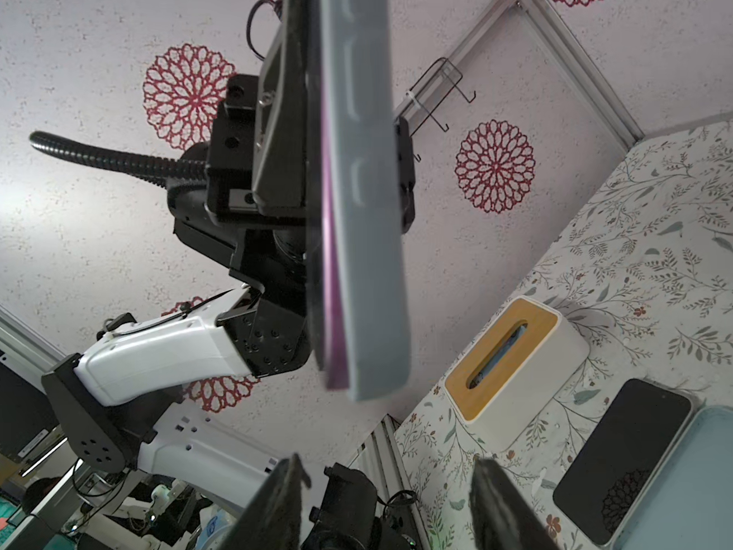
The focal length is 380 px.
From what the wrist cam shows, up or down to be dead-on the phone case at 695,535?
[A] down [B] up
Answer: A
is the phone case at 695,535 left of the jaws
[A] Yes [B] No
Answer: B
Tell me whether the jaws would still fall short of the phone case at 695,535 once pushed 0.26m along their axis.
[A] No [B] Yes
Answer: A
